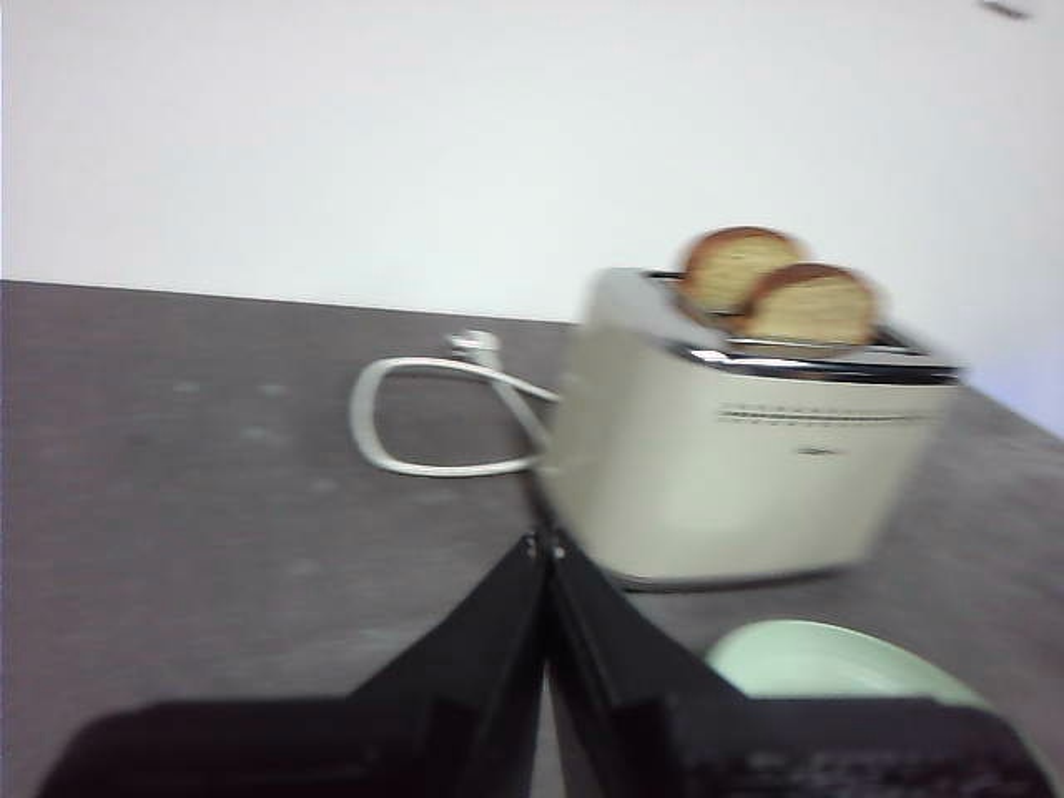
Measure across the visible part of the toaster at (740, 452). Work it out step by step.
Actual size ≈ 24.2 cm
Edges: (557, 407), (898, 491)
Size in pixels = √((898 − 557)² + (491 − 407)²) = 351 px
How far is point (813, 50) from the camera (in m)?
0.898
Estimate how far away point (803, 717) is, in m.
0.055
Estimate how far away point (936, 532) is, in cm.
67.6
